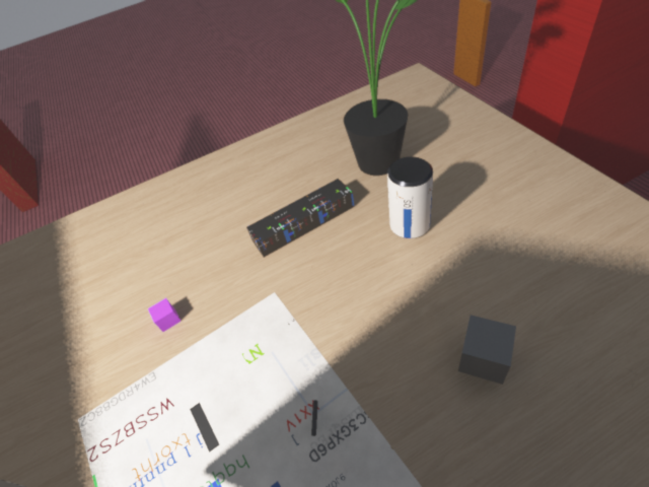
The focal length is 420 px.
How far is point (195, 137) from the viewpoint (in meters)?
2.352

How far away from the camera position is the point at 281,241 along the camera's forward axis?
709mm

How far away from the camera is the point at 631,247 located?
61.6 centimetres

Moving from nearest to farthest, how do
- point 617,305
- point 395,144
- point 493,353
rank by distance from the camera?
1. point 493,353
2. point 617,305
3. point 395,144

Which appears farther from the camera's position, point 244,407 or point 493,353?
point 244,407

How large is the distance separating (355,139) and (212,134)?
179.8 cm

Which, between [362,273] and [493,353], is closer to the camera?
[493,353]

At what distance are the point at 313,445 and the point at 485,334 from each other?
0.810 feet

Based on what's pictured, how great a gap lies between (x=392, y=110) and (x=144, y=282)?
20.73 inches

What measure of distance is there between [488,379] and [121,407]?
1.605ft

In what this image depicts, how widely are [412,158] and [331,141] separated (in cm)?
29.8

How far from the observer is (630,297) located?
56.6 centimetres

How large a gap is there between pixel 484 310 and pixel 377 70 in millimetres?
408

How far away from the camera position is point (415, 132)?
86.5cm

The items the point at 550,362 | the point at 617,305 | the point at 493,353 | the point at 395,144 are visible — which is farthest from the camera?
the point at 395,144

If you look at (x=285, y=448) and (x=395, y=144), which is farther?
(x=395, y=144)

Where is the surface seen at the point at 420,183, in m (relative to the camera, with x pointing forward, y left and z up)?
(0.596, -0.136, 0.086)

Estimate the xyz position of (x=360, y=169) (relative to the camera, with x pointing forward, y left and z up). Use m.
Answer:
(0.816, -0.070, 0.143)

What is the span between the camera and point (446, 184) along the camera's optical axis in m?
0.756

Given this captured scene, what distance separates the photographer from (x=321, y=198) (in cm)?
72.4

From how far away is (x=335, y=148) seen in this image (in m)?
0.871

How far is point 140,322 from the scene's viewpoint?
0.664 metres

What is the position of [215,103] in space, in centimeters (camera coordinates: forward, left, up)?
(255.3, 66.2, 84.7)
